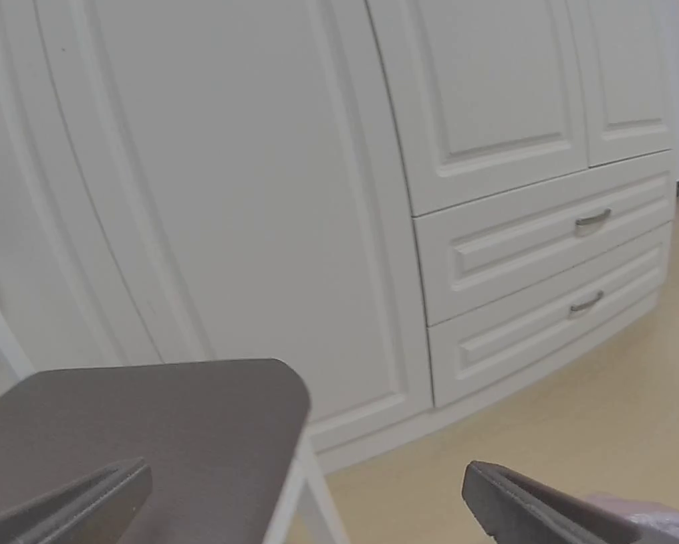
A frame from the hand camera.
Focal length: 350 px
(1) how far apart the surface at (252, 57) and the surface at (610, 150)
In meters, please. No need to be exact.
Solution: Around 0.68 m, point to point.
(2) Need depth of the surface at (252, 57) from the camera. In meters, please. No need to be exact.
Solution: 0.37 m or so.
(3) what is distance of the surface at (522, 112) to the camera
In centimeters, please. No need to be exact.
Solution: It's about 50 cm away.
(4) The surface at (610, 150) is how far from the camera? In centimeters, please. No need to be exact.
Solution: Looks like 58 cm.
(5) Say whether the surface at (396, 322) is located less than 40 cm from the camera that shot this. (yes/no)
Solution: No
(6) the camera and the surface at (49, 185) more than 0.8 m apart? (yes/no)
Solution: No
